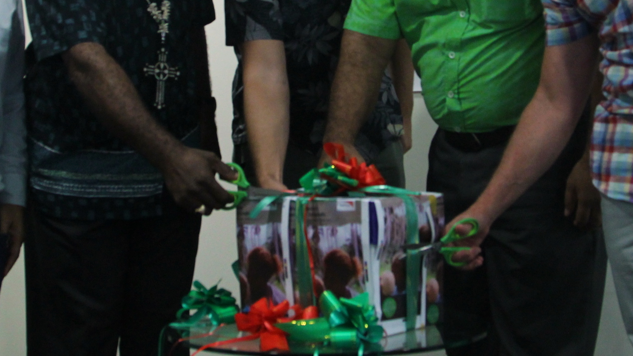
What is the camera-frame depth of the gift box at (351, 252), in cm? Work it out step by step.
Opposite edges: (236, 262), (441, 262)
Real size across the view: about 33.9 cm
Apparent size = 441 - 236 = 205 px
Focal length: about 990 px
Distance = focal length * real size / apparent size = 990 * 33.9 / 205 = 163.7 cm
